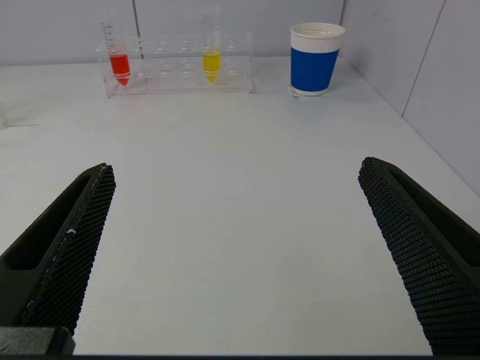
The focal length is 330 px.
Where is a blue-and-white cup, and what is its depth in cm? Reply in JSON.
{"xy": [317, 36], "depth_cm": 44.4}
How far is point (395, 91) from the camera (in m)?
0.459
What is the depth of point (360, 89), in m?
0.519
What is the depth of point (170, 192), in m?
0.337
